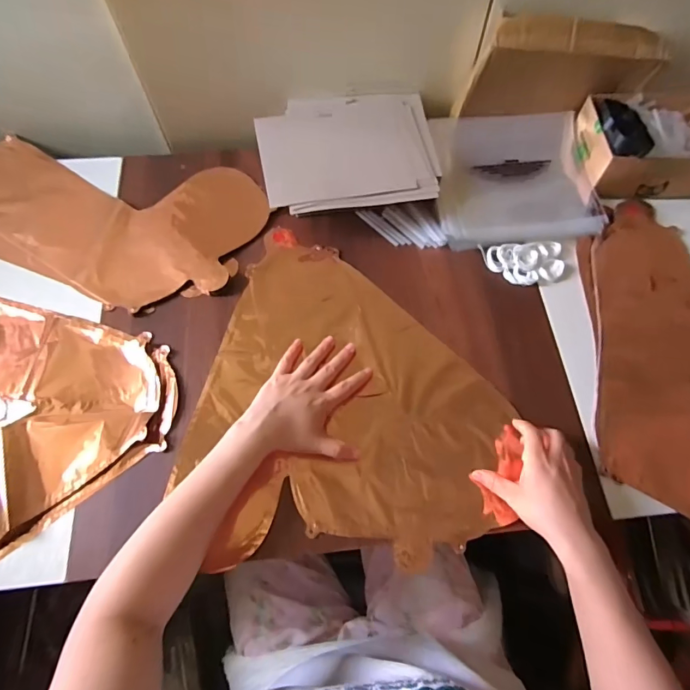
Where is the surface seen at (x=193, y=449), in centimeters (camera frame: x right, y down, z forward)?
(-16.5, 11.7, 47.4)

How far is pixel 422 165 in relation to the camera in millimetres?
600

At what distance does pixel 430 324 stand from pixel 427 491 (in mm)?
212

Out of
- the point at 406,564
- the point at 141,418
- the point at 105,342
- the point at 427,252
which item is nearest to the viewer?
the point at 406,564

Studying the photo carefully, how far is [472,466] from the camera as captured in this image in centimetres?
46.6

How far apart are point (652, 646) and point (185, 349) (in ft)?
1.793

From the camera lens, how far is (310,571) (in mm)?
599

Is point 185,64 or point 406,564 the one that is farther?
point 185,64

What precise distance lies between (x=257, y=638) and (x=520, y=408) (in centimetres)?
45.4

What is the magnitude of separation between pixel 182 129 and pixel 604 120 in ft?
2.093

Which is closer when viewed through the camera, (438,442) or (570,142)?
(438,442)

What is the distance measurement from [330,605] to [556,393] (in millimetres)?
431

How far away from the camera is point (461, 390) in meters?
0.495

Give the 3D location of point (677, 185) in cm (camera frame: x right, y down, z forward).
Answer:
(47.8, -22.6, 62.7)

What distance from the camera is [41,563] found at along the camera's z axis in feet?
1.385

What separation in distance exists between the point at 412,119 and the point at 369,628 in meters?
0.707

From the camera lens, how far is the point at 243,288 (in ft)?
1.856

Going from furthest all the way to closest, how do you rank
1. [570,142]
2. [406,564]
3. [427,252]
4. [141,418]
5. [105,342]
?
[570,142], [427,252], [105,342], [141,418], [406,564]

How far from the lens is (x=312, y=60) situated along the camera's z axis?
0.826m

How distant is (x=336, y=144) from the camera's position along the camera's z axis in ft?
2.038

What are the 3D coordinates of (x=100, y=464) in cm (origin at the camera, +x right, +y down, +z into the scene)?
(-26.2, 13.0, 46.4)

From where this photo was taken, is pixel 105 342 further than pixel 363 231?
No

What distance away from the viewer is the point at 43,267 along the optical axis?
59.0 centimetres
